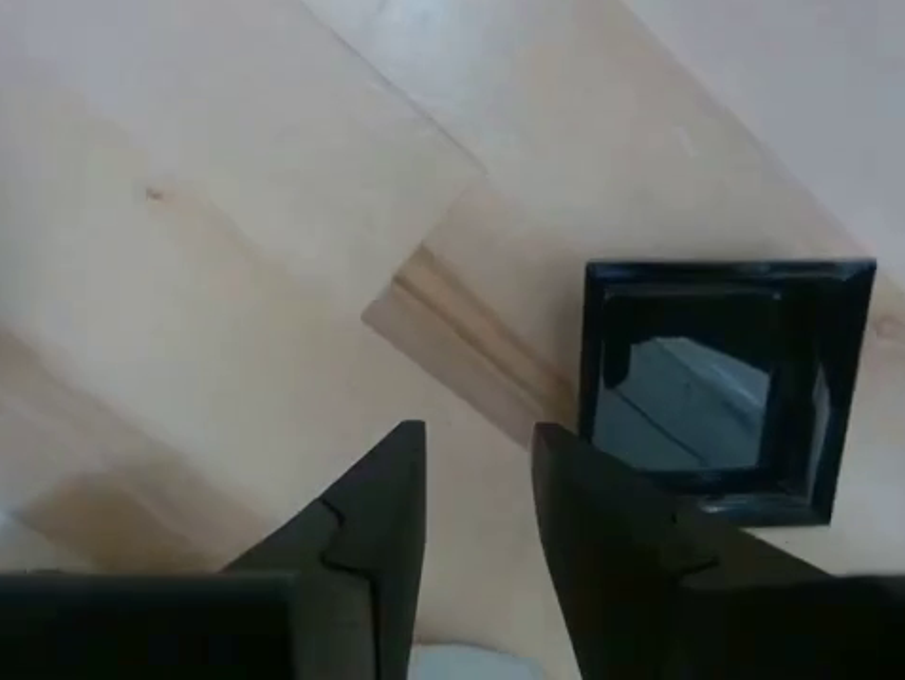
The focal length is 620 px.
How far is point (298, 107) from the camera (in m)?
0.130
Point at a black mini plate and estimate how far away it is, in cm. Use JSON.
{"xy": [721, 340], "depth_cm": 13.9}
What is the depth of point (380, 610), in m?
0.060
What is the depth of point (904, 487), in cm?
15.5
